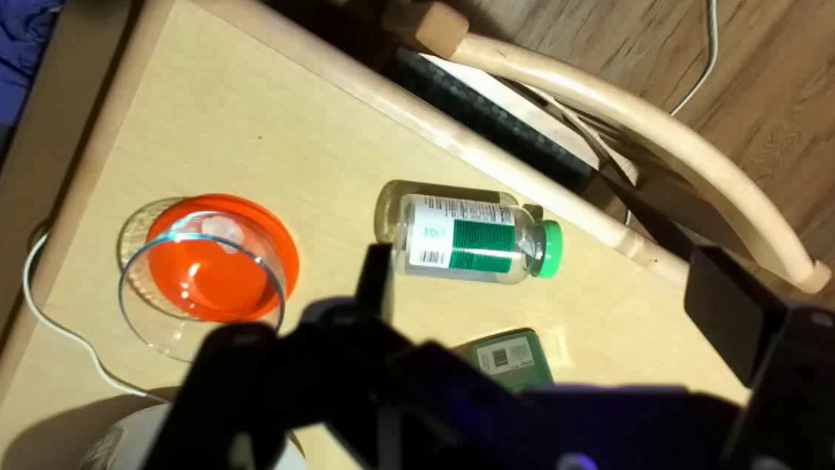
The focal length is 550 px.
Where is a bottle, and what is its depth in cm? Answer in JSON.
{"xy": [467, 239], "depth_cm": 50.5}
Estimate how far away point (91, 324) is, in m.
0.600
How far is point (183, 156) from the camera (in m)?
0.529
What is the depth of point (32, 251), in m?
0.560
